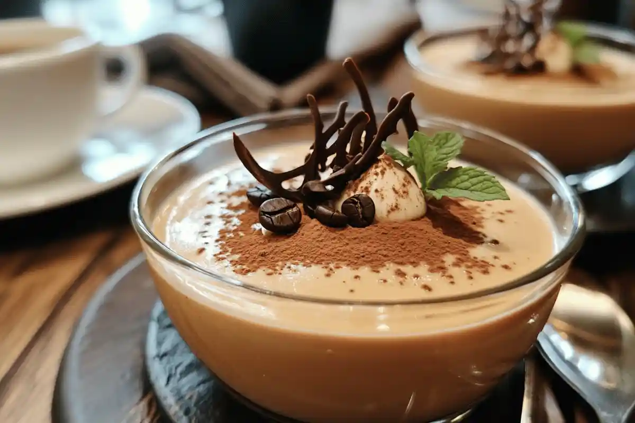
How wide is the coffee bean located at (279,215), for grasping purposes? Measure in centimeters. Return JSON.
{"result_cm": 0.8}
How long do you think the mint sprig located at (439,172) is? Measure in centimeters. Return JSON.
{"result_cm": 3.3}
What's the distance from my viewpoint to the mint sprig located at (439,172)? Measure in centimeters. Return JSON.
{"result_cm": 23.9}
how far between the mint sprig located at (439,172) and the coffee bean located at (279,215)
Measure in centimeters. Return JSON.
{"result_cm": 4.4}
